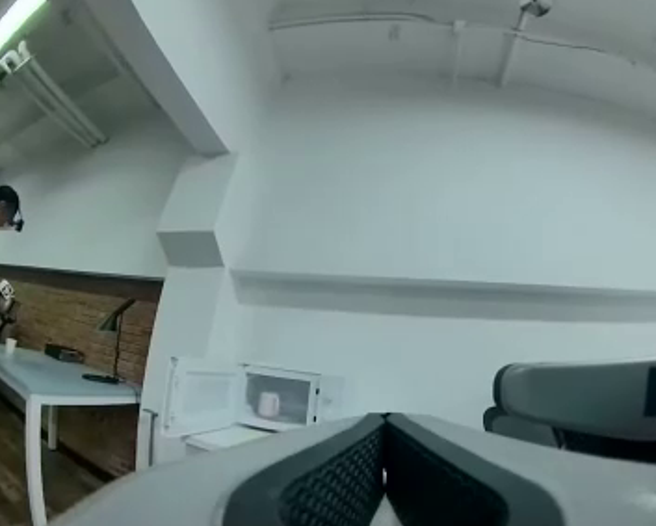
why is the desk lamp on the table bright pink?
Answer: it's not pink, it's dark
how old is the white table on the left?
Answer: i can't tell its age from a photo.
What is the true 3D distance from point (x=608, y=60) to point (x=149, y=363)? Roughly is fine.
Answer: 12 feet
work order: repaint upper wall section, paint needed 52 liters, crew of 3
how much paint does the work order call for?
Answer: 52 liters
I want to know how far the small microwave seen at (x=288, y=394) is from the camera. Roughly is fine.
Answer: 4 feet
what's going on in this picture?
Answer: it's a gripper's view of a white-walled room with an open microwave holding a cup, and a table with a lamp off to the left.
